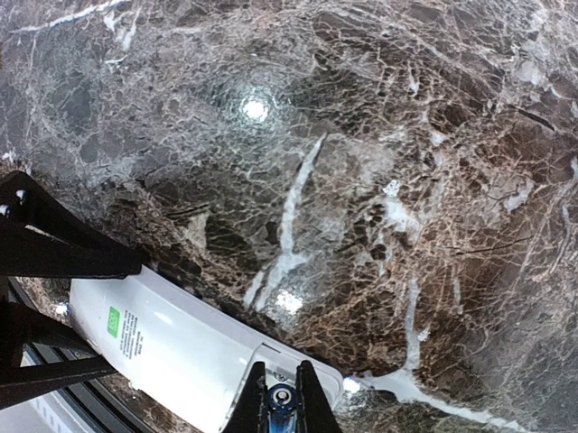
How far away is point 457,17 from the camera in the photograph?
0.091 meters

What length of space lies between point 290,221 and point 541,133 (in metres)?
0.104

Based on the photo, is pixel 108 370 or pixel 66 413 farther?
pixel 66 413

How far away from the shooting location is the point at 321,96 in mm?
109

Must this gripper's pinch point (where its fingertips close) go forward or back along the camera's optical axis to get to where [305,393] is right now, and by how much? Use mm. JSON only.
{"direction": "back", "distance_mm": 22}

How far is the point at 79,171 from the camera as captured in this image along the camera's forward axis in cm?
14.9

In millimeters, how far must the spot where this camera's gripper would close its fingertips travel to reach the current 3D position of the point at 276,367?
9

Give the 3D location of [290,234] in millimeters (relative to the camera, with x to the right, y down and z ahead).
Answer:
(4, 6, 114)

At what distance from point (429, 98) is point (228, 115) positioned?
3.09 inches

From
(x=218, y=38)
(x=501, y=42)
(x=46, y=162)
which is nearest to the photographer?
(x=501, y=42)

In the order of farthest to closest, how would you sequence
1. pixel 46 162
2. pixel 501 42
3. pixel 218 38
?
pixel 46 162
pixel 218 38
pixel 501 42

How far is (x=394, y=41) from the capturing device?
0.326 feet

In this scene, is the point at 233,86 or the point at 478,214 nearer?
the point at 478,214

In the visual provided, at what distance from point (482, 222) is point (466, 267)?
0.017 meters

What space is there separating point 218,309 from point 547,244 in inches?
5.23

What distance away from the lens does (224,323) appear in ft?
0.369

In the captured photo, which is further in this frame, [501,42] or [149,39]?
[149,39]

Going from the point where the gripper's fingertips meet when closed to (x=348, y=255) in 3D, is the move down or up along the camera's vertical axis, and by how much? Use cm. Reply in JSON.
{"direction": "up", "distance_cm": 3.8}

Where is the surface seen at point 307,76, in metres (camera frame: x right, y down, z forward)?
(0.010, -0.054, 0.110)

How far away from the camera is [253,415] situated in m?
0.063

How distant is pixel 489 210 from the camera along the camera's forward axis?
0.303 ft

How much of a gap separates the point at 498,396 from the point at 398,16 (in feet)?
0.520

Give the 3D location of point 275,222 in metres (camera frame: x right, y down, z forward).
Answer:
(-0.002, 0.002, 0.116)

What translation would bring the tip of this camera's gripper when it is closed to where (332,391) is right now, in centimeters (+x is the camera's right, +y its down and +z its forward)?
(1.9, 1.3, 0.8)

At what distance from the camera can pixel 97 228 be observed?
145 millimetres

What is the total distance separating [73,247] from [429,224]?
0.133 metres

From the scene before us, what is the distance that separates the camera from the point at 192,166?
0.126 m
